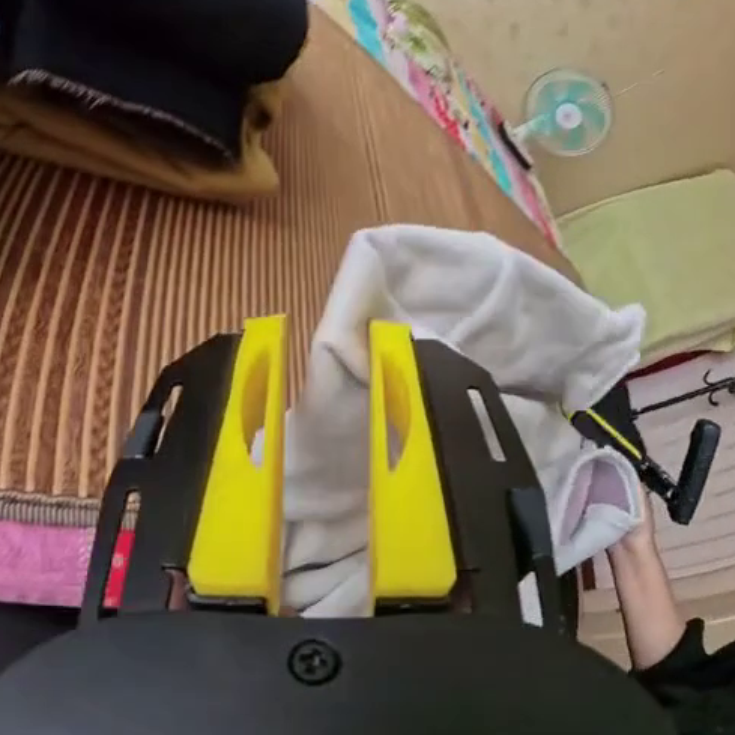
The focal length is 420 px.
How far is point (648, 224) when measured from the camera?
2.140 meters

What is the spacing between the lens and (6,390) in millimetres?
159

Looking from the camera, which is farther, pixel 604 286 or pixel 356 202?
pixel 604 286

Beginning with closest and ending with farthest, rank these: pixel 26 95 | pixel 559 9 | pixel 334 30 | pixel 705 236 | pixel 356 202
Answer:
pixel 26 95 < pixel 356 202 < pixel 334 30 < pixel 559 9 < pixel 705 236

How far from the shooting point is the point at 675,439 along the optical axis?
7.484 ft

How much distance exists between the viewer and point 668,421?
232.1 centimetres

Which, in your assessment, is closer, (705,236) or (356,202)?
(356,202)

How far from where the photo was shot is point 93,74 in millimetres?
156

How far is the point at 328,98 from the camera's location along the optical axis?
19.98 inches

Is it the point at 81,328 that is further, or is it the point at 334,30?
the point at 334,30

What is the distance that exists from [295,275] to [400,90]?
2.210 ft

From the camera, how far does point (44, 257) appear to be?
7.54 inches

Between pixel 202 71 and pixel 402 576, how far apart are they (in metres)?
0.272

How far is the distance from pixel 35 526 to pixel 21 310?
0.364 feet

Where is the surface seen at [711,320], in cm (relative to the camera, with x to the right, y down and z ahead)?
(189.7, -21.3, 189.1)

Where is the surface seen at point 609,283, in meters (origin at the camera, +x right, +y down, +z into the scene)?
(1.428, -0.466, 2.242)

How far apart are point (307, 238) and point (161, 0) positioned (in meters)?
0.237

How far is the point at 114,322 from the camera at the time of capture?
216mm

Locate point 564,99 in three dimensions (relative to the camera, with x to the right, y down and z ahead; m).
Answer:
(0.799, -1.027, 1.366)

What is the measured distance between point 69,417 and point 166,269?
0.117 metres

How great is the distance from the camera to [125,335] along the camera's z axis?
21.8 cm

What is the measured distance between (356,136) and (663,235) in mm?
2392

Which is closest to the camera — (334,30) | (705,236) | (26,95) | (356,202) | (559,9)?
(26,95)
